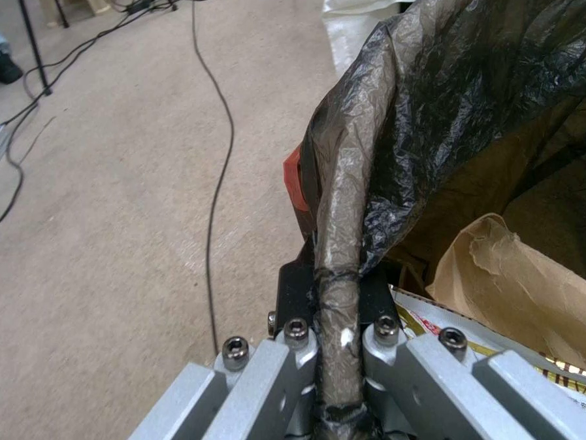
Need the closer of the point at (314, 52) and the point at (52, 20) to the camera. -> The point at (314, 52), I think.
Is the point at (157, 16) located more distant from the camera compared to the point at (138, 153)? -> yes
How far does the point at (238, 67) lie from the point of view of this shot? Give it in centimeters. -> It's about 120.0 centimetres away.
